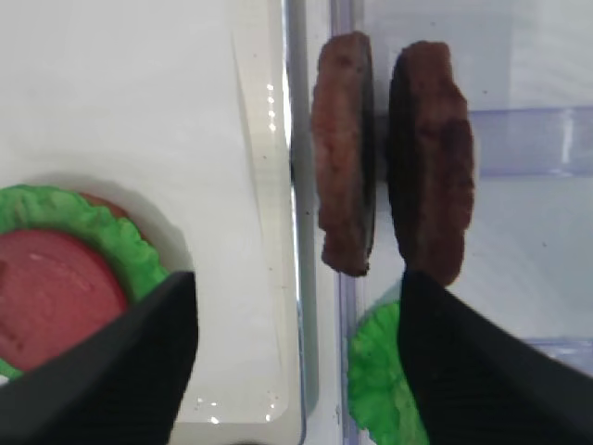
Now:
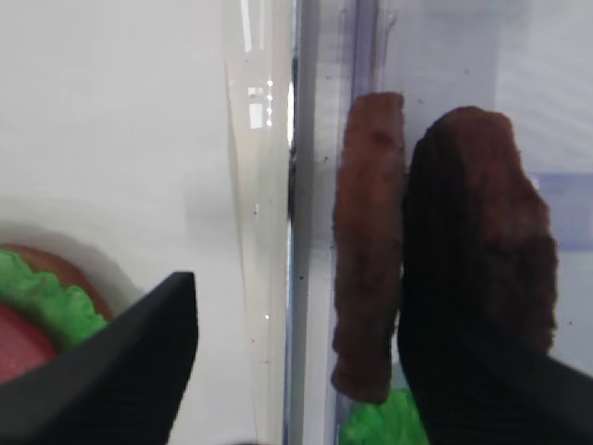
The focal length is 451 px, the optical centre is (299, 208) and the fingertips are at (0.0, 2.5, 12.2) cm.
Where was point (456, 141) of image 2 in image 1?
[406, 64]
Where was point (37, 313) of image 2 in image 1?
[97, 243]
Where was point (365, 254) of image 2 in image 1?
[332, 143]
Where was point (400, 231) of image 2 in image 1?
[358, 127]
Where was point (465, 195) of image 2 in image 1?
[410, 100]
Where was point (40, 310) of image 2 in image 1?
[99, 239]
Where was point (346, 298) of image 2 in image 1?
[323, 180]
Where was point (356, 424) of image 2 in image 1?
[361, 337]
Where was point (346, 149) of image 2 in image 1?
[319, 73]
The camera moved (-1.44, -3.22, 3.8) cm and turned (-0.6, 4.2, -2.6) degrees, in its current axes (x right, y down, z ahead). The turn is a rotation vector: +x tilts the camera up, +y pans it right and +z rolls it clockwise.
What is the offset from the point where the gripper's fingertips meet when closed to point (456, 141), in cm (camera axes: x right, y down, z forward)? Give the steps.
Match in image 1: (406, 64)
Lens distortion: small
With the camera's turn undone = (406, 64) rotated by (0.6, -4.2, 2.6) degrees = (378, 65)
Parallax in x = 378 - 456 = -78 px
Pixels from centre = 378 - 299 = 79 px
Depth = (focal length * move right - pixels from centre * move ahead) / parallax = (451 * (-1.44) - 79 * 3.8) / (-78) = (-649.44 - 300.2) / (-78) = -949.64 / (-78) = 12.2 cm
Right of the camera = (x - centre x) * depth / focal length = (456 - 299) * 12.2 / 451 = 4.2 cm
Down from the camera = (y - centre y) * depth / focal length = (141 - 208) * 12.2 / 451 = -1.8 cm
From the fingertips = (right, down, depth) - fingertips = (4.2, -1.8, 12.2) - (0.0, 2.5, 12.2) = (4.2, -4.3, 0.0) cm
Between the fingers? no
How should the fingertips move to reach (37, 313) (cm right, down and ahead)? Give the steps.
Match in image 1: (97, 243)
Lens distortion: small
With the camera's turn undone = (97, 243) rotated by (0.6, -4.2, 2.6) degrees = (55, 229)
Parallax in y = 229 - 313 = -84 px
Pixels from centre = 229 - 208 = 21 px
Depth = (focal length * move down - pixels from centre * move ahead) / parallax = (451 * (-3.22) - 21 * 3.8) / (-84) = (-1452.22 - 79.8) / (-84) = -1532.02 / (-84) = 18.2 cm
Right of the camera ≈ -10.4 cm
Down from the camera ≈ 4.2 cm
From the fingertips = (right, down, depth) - fingertips = (-10.4, 4.2, 18.2) - (0.0, 2.5, 12.2) = (-10.4, 1.7, 6.0) cm
Between the fingers? no
